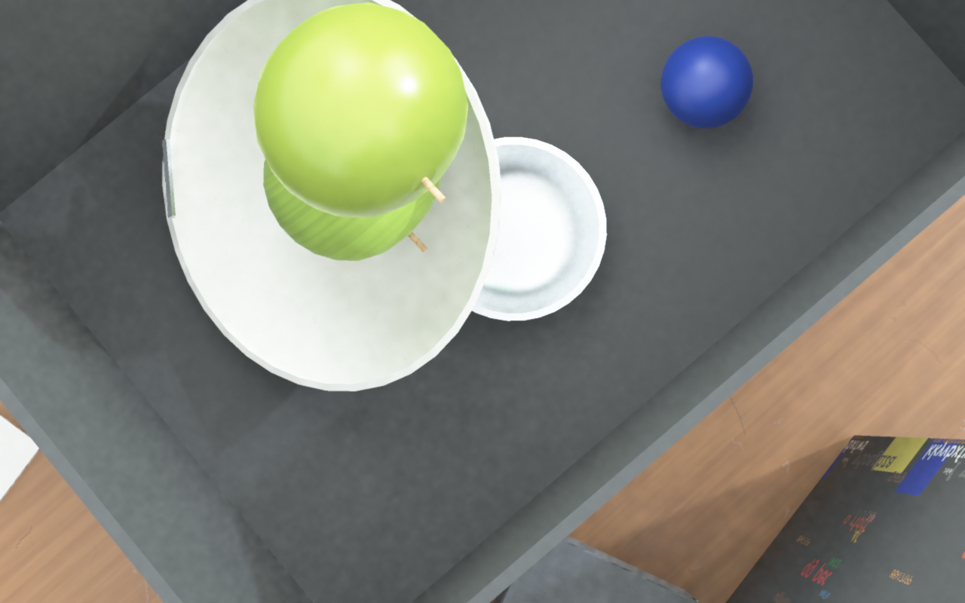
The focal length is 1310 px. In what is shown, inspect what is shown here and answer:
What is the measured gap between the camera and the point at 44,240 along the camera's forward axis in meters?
0.588

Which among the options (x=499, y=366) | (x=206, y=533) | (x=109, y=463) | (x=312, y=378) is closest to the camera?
(x=109, y=463)

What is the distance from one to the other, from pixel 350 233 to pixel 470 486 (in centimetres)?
13.9

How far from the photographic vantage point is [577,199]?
57.8cm

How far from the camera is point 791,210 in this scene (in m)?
0.588

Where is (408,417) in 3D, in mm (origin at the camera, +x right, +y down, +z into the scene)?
(-32, 51, 580)

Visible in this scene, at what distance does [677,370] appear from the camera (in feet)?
1.909

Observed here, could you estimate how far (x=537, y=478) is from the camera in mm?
578

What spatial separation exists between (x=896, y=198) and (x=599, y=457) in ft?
0.541

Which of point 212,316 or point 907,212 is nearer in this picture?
point 907,212

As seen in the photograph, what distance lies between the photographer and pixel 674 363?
22.92 inches

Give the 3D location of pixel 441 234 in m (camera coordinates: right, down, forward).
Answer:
(-0.017, -0.028, 0.553)

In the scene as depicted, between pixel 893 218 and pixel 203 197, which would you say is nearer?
pixel 893 218

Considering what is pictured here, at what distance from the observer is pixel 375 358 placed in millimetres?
546

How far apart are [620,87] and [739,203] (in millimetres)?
75

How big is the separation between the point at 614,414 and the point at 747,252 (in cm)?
9.4

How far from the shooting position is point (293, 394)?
581mm

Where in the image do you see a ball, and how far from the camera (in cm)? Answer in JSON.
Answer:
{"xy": [706, 82], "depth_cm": 55.4}
